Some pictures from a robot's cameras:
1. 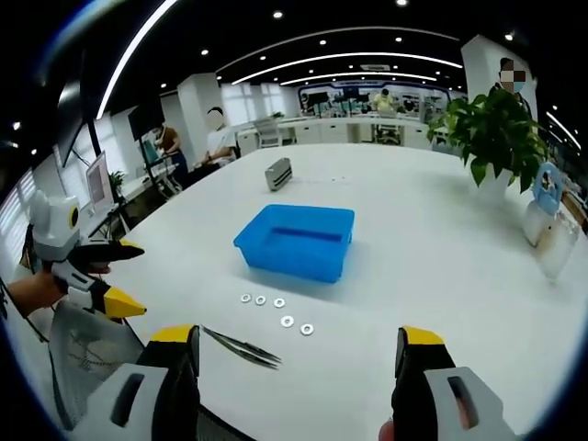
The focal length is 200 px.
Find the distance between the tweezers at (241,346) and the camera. 20.4 centimeters
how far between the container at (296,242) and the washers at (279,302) 12.4 centimeters
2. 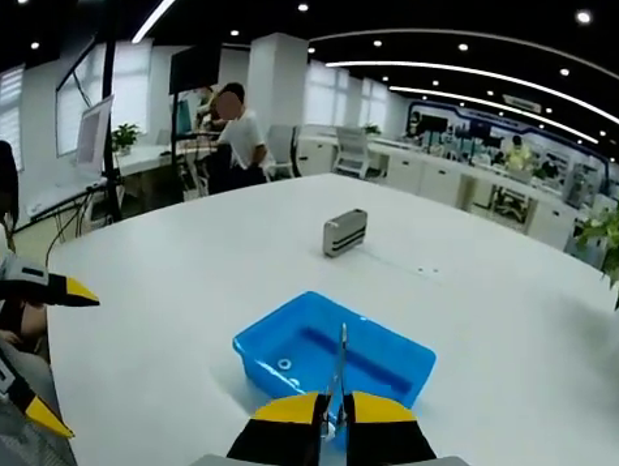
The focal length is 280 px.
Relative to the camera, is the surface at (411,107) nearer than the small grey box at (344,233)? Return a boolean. false
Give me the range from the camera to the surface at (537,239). 172.6 centimeters
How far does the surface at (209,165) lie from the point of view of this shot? 220.9 centimeters
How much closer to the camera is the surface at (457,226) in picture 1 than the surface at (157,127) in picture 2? 321.2 centimeters
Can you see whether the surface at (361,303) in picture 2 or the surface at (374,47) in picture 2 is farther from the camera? the surface at (374,47) in picture 2
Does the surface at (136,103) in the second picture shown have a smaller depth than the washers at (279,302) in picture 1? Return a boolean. false
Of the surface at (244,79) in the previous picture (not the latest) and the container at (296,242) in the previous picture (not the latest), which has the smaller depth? the container at (296,242) in the previous picture (not the latest)
